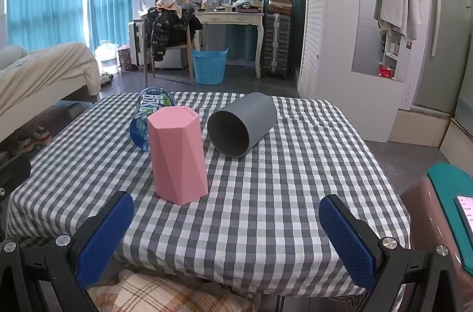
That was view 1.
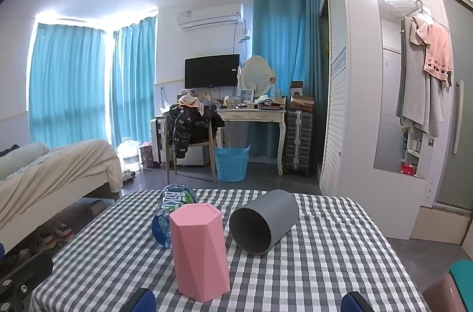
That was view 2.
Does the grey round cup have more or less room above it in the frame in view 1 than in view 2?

less

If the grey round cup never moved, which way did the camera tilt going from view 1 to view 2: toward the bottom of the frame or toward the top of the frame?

toward the top of the frame

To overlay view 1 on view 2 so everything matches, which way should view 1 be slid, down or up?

down

